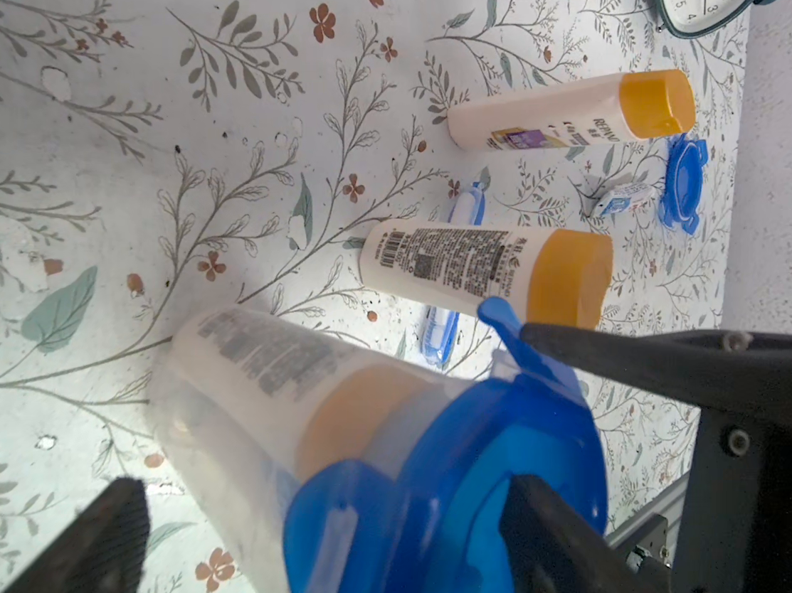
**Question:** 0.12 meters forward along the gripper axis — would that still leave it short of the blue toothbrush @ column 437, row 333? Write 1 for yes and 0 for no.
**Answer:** 1

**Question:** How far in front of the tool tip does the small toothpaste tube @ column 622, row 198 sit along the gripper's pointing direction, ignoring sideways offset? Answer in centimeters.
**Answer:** Still 31.4 centimeters.

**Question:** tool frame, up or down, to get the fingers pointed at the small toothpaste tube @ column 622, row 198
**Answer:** Move down.

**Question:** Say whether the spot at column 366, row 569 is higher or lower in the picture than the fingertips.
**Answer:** The spot at column 366, row 569 is lower in the picture.

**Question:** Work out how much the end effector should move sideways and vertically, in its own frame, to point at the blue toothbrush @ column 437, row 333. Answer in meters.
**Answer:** The gripper should go 0.060 meters right and 0.093 meters down.

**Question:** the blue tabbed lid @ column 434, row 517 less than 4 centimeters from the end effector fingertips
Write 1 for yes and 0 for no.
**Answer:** 1

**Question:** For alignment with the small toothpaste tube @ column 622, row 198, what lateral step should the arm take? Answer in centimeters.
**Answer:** Looks like 24.5 centimeters right.

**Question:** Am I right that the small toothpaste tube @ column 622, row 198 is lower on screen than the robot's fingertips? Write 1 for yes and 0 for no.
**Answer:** 0.

